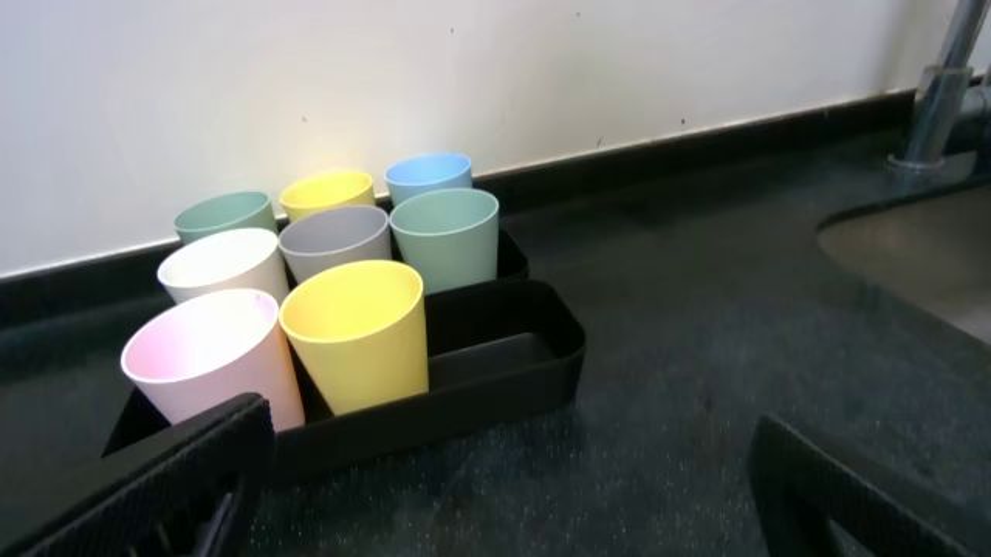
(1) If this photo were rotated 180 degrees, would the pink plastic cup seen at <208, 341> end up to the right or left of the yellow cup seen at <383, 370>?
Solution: right
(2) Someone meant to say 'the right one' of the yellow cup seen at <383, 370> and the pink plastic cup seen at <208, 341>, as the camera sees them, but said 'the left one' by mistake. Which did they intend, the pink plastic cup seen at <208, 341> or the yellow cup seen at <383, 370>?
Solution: the yellow cup
